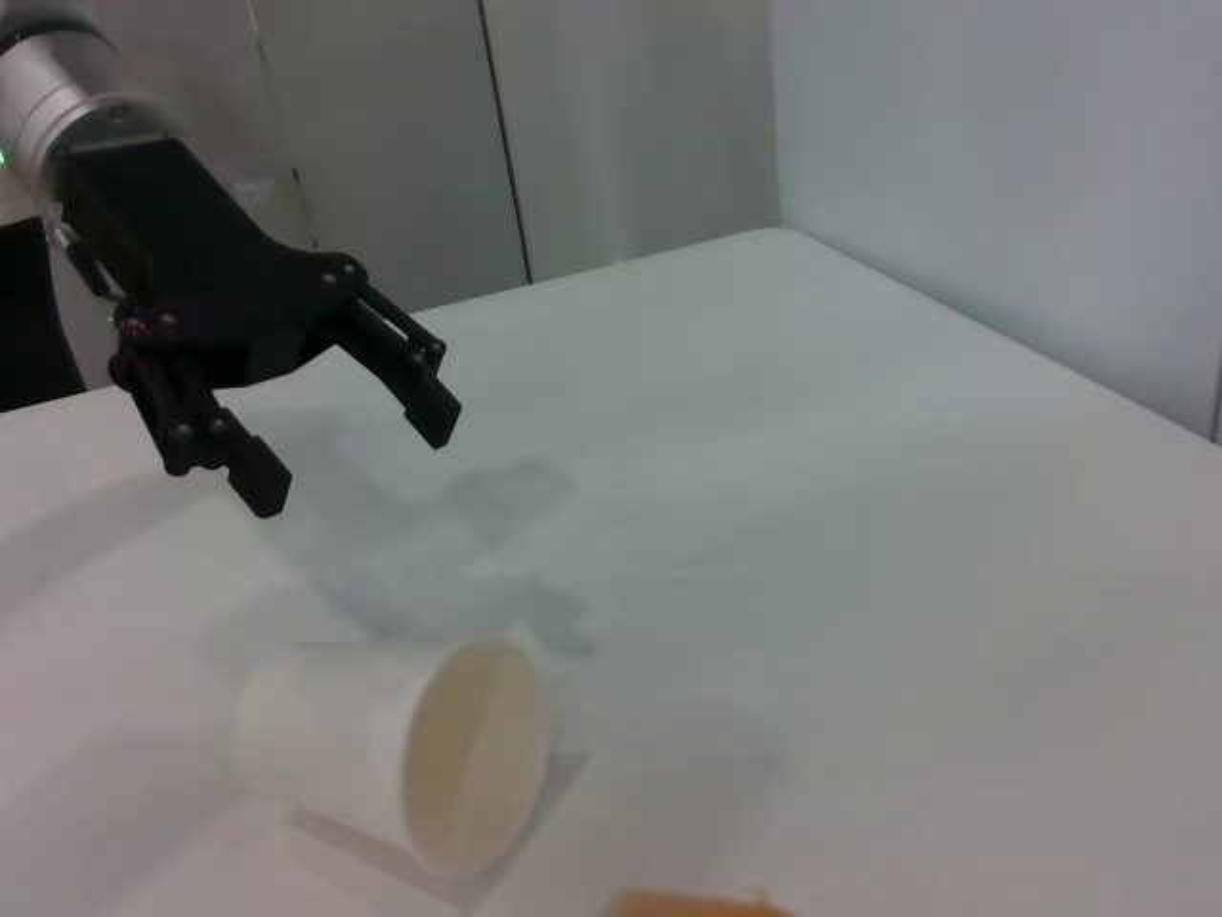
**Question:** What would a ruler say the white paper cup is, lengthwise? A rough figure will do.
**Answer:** 10 centimeters

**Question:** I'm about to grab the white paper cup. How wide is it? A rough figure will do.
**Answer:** 6 centimeters

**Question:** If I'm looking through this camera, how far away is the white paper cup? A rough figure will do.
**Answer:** 34 centimeters

